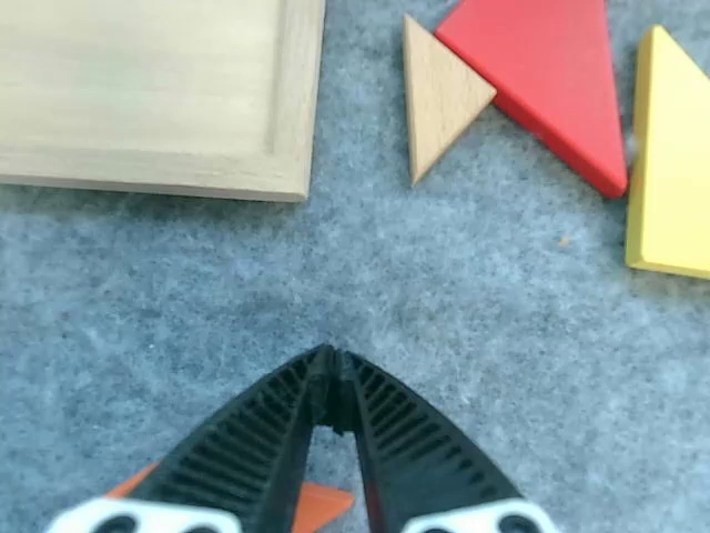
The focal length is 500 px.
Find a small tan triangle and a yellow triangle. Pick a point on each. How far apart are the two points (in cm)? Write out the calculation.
Small tan triangle: pixel (447, 93), depth ≈ 13.6 cm
Yellow triangle: pixel (669, 194), depth ≈ 13.1 cm
Gap in the image plane ≈ 6.3 cm
Depth gap = 13.6 − 13.1 = 0.5 cm
Straight-line distance = √(gap in the image plane² + depth gap²) = √(6.3² + 0.5²) = 6.3 cm
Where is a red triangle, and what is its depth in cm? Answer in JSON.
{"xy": [540, 50], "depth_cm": 13.7}
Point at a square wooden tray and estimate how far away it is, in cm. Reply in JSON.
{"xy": [171, 97], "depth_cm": 14.4}
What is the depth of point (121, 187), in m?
0.134
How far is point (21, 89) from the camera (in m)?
0.144
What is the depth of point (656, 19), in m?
0.148
